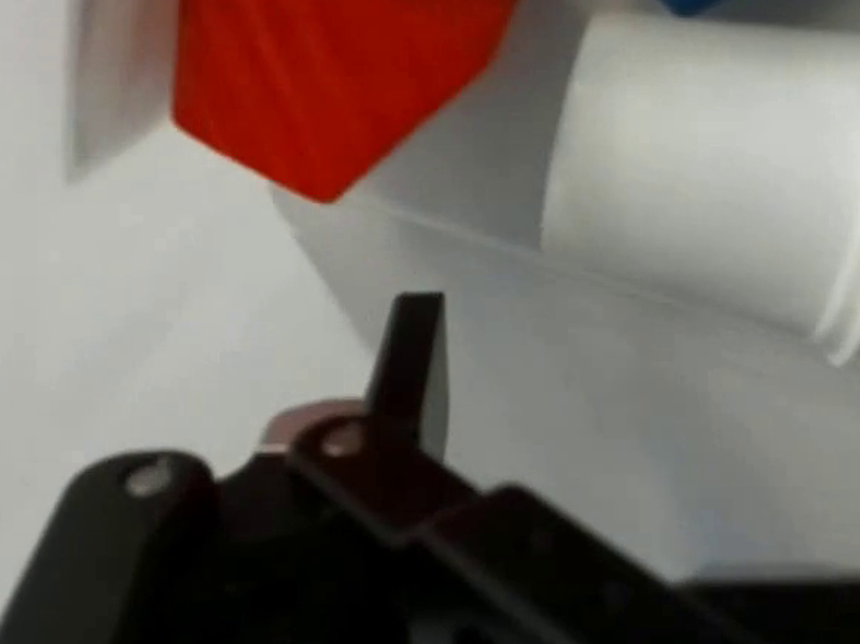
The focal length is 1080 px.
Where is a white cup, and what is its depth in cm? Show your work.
Position in the image: (745, 130)
Edge pixels: (703, 301), (772, 27)
Apparent size = √((772 − 703)² + (301 − 27)²) = 283 px
Actual size ≈ 3.9 cm
Distance = focal length × actual size ÷ apparent size = 1080 × 3.9 ÷ 283 = 14.9 cm
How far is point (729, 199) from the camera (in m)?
0.14
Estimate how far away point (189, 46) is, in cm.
13.6
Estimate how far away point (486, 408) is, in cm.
21.7
